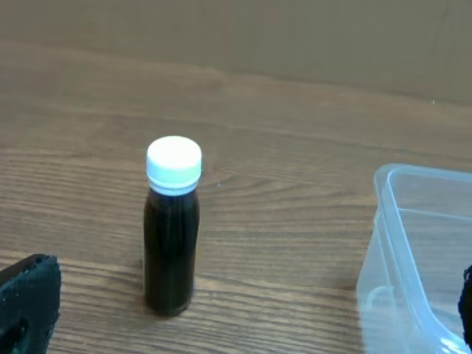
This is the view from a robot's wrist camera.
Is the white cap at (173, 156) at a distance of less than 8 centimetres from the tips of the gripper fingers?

No

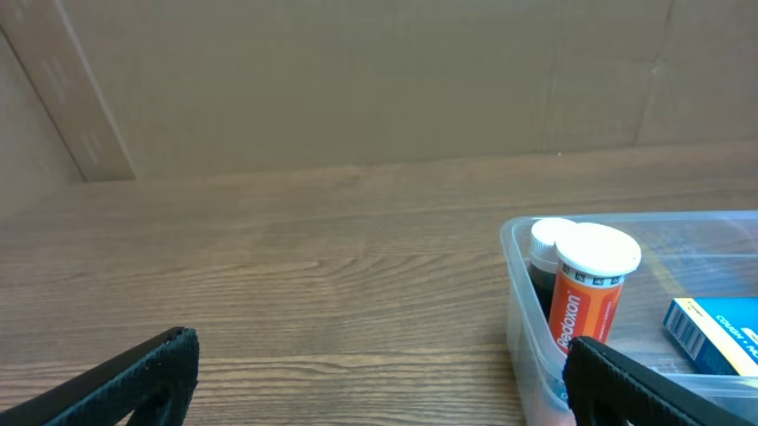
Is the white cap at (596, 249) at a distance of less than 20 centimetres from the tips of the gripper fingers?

Yes

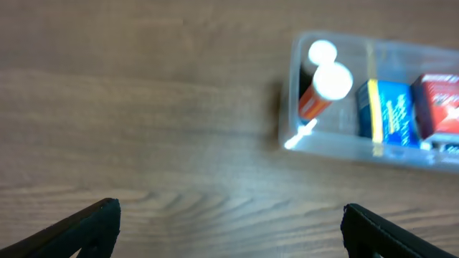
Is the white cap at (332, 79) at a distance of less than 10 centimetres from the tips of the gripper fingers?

No

